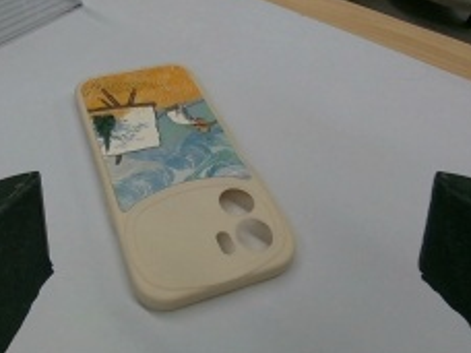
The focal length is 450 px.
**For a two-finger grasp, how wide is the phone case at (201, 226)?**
approximately 0.08 m

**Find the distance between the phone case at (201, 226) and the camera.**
approximately 0.22 m

